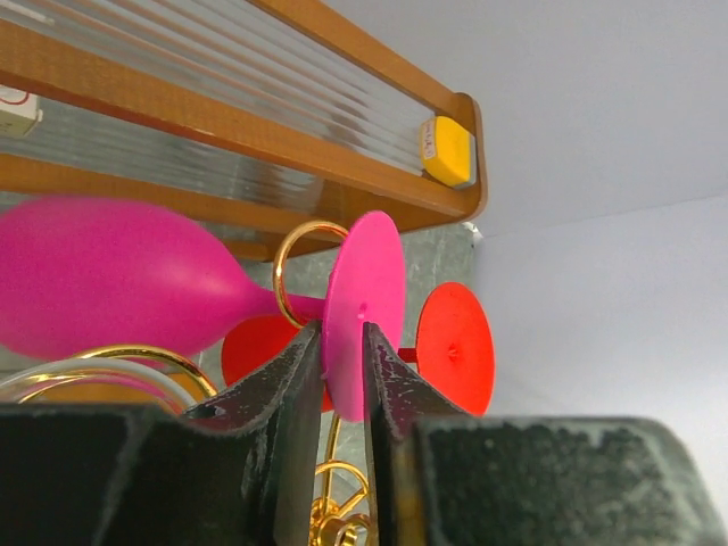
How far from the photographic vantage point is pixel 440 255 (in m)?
0.894

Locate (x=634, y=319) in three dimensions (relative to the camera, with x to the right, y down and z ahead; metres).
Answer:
(0.493, 0.078, 0.801)

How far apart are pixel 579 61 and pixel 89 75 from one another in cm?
56.1

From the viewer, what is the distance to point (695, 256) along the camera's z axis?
764 mm

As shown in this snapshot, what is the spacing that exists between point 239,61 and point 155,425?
0.236 m

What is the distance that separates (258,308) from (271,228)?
0.199 metres

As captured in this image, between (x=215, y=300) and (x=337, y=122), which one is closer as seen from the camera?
(x=215, y=300)

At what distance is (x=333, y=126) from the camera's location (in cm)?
26.7

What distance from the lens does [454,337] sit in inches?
9.13

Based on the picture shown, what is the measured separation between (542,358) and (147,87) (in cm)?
87.6

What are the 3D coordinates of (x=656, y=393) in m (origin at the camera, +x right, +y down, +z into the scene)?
(0.500, 0.199, 0.749)

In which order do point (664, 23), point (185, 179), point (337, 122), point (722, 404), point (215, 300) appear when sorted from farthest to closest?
point (722, 404) → point (664, 23) → point (185, 179) → point (337, 122) → point (215, 300)

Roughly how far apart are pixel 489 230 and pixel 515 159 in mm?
286

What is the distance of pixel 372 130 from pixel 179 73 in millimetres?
132

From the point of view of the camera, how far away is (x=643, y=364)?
2.538 ft

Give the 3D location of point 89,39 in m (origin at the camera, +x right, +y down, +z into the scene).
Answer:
(-0.108, -0.094, 0.174)

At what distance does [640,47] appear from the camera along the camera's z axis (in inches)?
20.08

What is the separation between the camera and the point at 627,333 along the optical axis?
80.2 cm

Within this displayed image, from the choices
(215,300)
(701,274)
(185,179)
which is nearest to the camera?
(215,300)

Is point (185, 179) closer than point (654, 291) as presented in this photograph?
Yes

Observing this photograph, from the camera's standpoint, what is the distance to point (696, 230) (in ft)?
2.537

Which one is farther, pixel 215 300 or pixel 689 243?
pixel 689 243

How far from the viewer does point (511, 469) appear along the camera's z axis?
0.110ft
